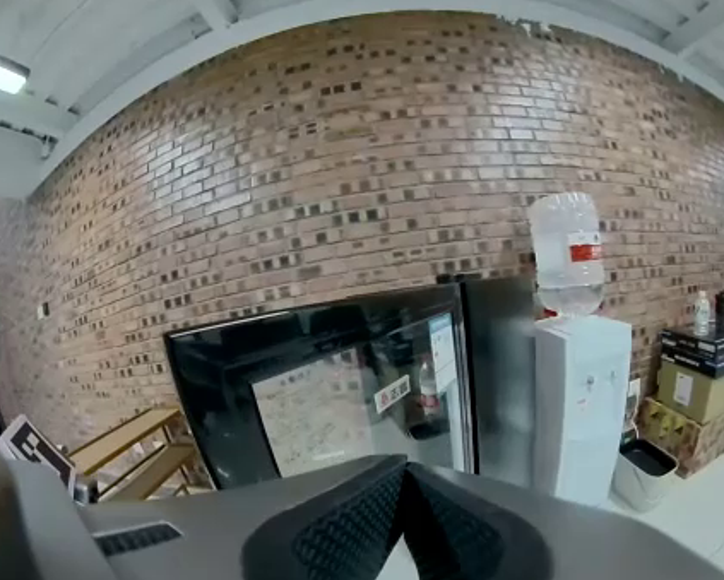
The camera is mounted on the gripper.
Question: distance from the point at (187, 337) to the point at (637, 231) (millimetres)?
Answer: 1639 millimetres

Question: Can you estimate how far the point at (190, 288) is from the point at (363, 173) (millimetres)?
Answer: 910 millimetres

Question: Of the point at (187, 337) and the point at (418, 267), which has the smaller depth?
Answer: The point at (187, 337)

